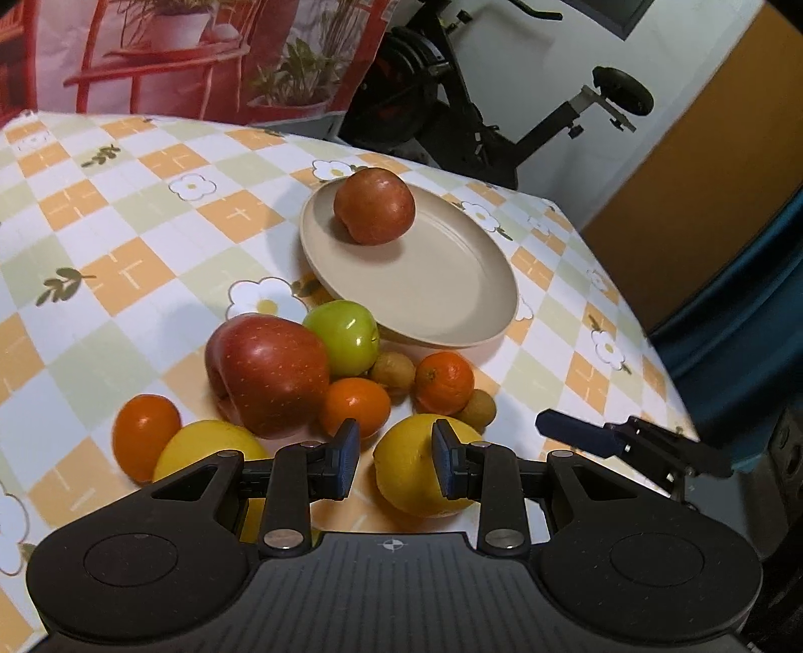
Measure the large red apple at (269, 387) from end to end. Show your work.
Physical size ≈ 5.7 cm
Endpoints: (260, 314), (275, 436)
Apparent size = sqrt((275 - 260)^2 + (436 - 314)^2) = 123 px
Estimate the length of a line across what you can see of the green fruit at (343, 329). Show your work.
Physical size ≈ 4.4 cm
Endpoints: (328, 302), (366, 371)
Apparent size = sqrt((366 - 328)^2 + (371 - 302)^2) = 79 px
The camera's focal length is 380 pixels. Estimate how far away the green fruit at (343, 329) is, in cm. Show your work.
Depth = focal length * physical size / apparent size = 380 * 4.4 / 79 = 21.2 cm
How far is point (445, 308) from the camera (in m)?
0.304
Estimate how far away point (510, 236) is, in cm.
43.8
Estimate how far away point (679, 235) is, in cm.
65.2
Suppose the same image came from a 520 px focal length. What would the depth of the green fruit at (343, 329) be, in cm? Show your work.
Depth = focal length * physical size / apparent size = 520 * 4.4 / 79 = 29.0 cm
